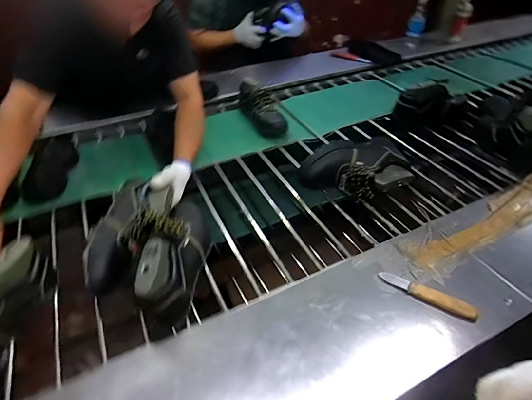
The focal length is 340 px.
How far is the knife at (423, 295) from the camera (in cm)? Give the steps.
Edge pixels: (377, 274), (478, 315)
Physical span across the view ≈ 19.5 cm
Span in pixels = √((478 - 377)² + (315 - 274)²) = 109 px
Depth = focal length · physical span / span in pixels = 340 · 19.5 / 109 = 60.8 cm
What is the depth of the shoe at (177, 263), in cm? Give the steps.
Edge pixels: (192, 201), (150, 317)
Physical span across the view ≈ 23.9 cm
Span in pixels = √((192 - 150)² + (317 - 201)²) = 123 px
Depth = focal length · physical span / span in pixels = 340 · 23.9 / 123 = 66.1 cm
